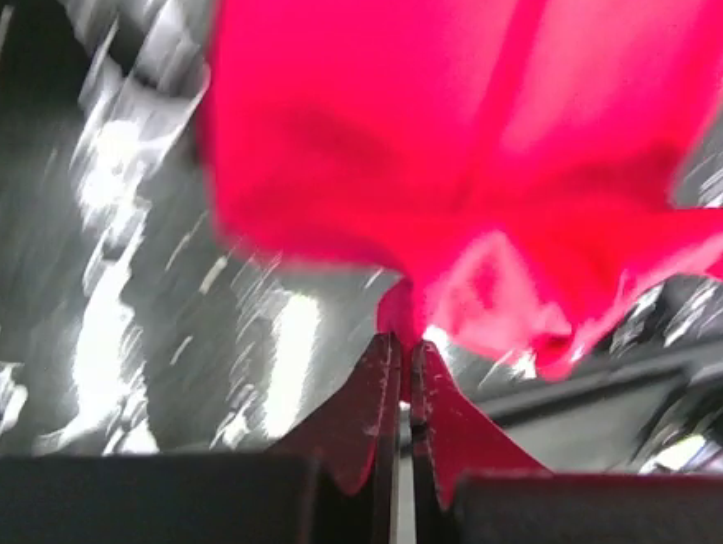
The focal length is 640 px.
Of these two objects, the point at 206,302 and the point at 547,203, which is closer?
the point at 206,302

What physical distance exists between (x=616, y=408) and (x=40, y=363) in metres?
0.36

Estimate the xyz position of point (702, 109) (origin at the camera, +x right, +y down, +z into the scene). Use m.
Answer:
(0.141, -0.067, 0.252)

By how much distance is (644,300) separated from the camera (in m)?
0.35

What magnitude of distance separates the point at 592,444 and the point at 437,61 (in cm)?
34.1

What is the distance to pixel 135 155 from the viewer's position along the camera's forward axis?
0.17 meters

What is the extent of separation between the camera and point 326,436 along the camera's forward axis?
0.288ft

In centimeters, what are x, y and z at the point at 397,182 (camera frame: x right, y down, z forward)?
(1.1, -2.7, 19.5)

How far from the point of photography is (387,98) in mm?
181

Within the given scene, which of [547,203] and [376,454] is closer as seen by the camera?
[376,454]

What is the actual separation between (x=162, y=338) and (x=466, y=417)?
0.14 meters

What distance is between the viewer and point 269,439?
26.1cm

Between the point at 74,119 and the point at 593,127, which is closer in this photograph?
the point at 74,119

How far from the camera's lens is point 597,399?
39.6 centimetres

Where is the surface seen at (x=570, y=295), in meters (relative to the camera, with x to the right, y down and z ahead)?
(0.063, 0.007, 0.189)

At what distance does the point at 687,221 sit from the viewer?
0.729 feet

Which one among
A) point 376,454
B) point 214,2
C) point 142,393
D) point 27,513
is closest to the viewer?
point 27,513

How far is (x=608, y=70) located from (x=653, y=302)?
0.19 metres

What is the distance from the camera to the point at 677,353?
0.42 metres

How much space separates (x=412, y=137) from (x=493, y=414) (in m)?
0.20

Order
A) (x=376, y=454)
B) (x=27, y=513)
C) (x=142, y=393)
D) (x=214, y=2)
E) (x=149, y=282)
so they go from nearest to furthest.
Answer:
(x=27, y=513) → (x=376, y=454) → (x=214, y=2) → (x=149, y=282) → (x=142, y=393)

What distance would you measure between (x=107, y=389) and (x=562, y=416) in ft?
0.90

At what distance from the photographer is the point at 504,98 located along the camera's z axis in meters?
0.20
